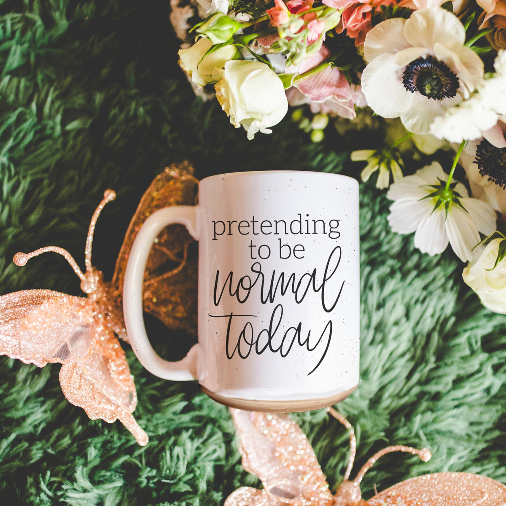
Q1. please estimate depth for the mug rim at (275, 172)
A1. approximately 30.4 cm

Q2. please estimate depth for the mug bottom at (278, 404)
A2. approximately 31.5 cm

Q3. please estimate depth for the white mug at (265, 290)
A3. approximately 30.5 cm

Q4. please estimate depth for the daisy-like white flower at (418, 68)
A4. approximately 29.6 cm

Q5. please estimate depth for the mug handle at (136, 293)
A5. approximately 33.9 cm

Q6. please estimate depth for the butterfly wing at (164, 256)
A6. approximately 37.4 cm

